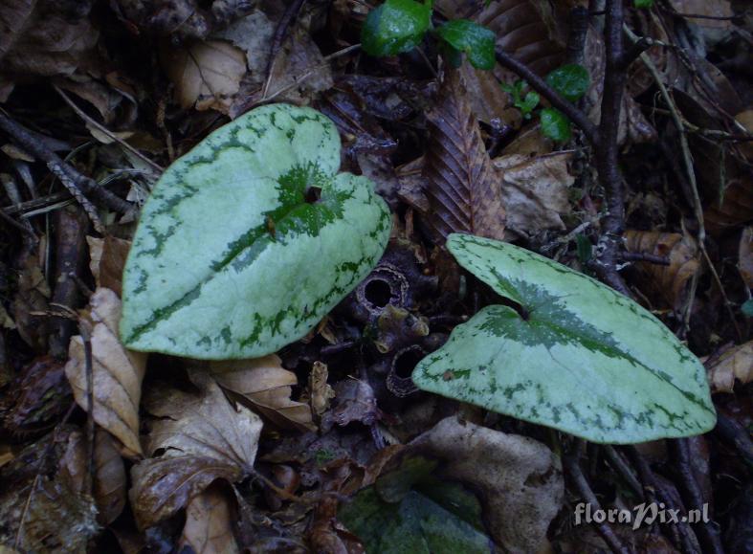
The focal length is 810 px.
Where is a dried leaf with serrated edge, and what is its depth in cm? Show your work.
Position in the image: (459, 170)
Edge pixels: (448, 73), (471, 232)
Apparent span = sqrt((471 - 448)^2 + (232 - 73)^2) = 161 px
Real span: about 5.4 cm
Distance from the camera = focal length * real span / apparent span = 810 * 5.4 / 161 = 27.2 cm
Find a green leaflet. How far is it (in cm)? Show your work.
Position in the image: (565, 355)
Edge pixels: (474, 318), (715, 415)
Apparent span = sqrt((715 - 474)^2 + (415 - 318)^2) = 260 px
Real span: about 7.0 cm
Distance from the camera = focal length * real span / apparent span = 810 * 7.0 / 260 = 21.8 cm
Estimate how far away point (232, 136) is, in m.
0.217
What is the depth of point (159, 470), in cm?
19.9
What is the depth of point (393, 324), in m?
0.238
